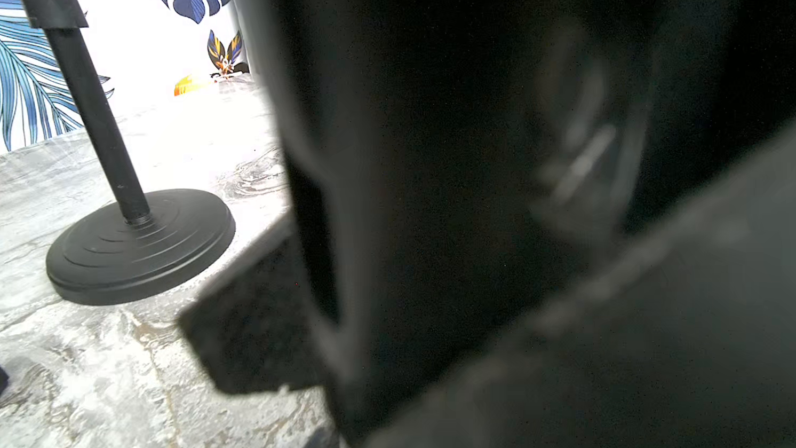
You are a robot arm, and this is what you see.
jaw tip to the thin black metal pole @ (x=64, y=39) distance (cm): 26.4
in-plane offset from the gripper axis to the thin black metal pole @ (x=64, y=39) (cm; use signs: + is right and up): [-19.0, 9.3]
